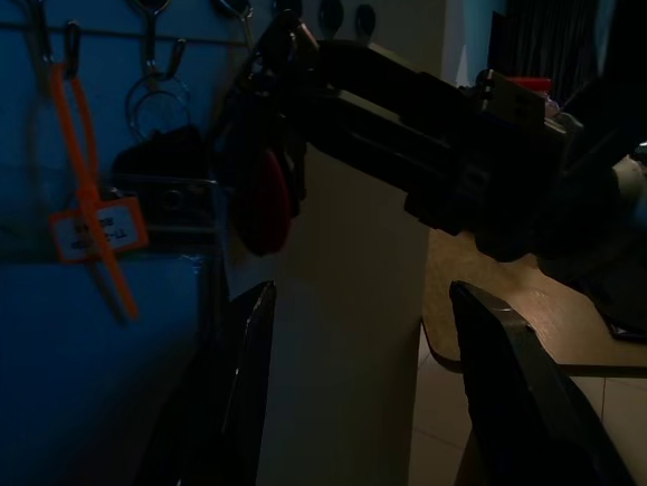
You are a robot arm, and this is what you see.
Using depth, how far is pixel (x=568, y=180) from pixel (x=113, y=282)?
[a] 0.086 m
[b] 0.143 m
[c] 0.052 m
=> b
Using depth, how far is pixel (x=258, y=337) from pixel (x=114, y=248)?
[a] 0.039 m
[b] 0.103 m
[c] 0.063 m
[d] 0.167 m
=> a
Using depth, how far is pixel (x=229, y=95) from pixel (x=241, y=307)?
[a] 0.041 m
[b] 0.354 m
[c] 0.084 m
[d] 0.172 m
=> c
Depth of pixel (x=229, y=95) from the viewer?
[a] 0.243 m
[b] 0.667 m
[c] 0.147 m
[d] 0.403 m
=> c
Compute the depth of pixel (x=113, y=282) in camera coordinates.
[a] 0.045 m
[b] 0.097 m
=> b
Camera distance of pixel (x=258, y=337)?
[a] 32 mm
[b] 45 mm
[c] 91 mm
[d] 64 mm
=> c
